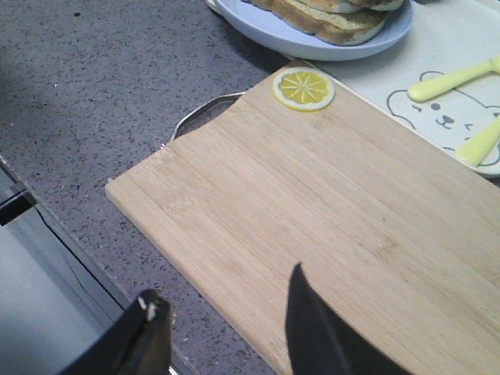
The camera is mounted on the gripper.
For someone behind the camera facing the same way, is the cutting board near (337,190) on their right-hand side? yes
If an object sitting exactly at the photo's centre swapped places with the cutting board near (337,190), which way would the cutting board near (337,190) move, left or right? left
